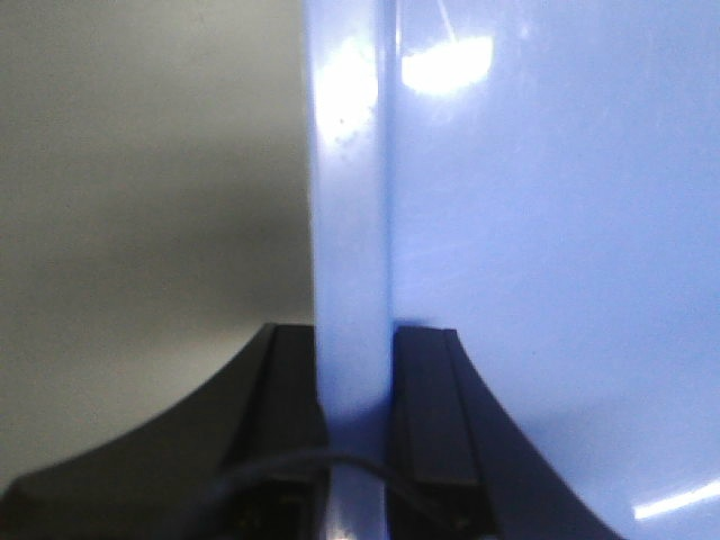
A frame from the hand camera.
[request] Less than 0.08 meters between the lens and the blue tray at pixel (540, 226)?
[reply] No
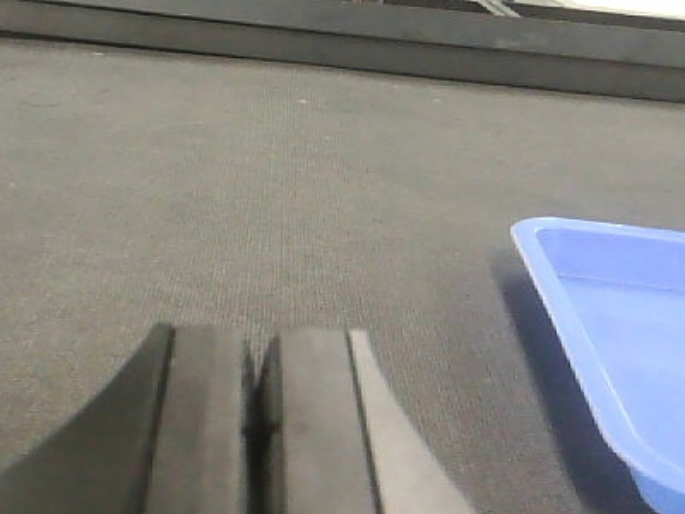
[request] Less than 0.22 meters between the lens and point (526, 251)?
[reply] No
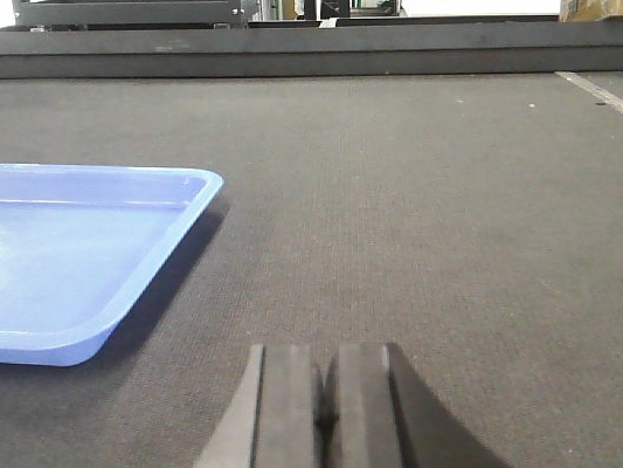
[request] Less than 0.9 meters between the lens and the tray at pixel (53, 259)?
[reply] Yes
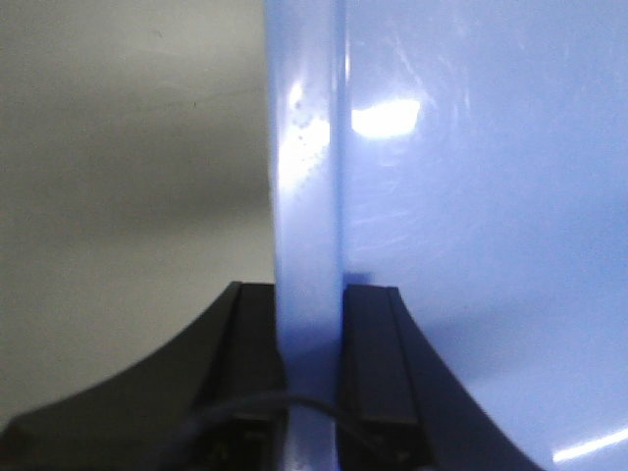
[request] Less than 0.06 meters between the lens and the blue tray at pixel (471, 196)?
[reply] No
